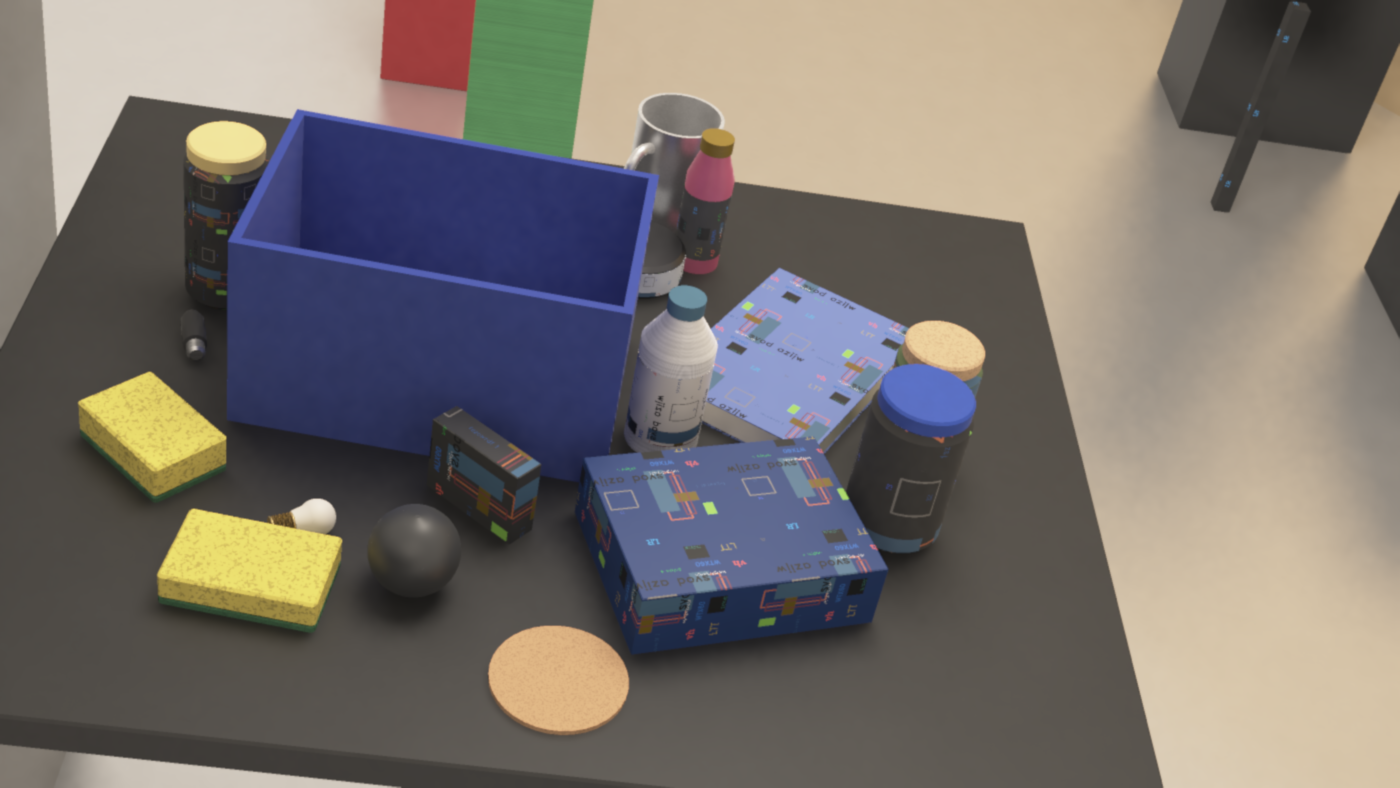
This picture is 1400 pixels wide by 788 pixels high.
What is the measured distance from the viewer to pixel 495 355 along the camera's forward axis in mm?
1379

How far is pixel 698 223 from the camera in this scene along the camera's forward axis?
1.670 meters

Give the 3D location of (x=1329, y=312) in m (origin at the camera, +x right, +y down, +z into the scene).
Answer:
(1.222, -0.158, 3.552)

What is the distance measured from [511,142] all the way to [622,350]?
1.518 meters

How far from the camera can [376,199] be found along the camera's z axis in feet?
5.024

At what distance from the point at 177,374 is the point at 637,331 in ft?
1.298

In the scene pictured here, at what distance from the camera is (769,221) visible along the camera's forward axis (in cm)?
179.6

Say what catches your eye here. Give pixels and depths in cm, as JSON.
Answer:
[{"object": "sponge", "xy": [152, 436], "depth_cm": 136.0}]

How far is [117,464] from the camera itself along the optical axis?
1.372m

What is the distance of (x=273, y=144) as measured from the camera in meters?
1.759

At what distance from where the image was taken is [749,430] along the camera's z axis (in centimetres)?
151.2

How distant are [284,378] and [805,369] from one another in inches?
17.44

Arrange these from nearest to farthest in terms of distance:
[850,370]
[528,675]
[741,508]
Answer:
[528,675]
[741,508]
[850,370]

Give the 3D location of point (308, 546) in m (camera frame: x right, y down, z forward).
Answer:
(-0.279, 0.109, 1.305)

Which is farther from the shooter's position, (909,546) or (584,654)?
(909,546)

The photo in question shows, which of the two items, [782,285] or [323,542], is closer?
[323,542]

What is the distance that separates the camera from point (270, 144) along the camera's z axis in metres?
1.758

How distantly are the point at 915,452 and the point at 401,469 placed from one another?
15.69 inches
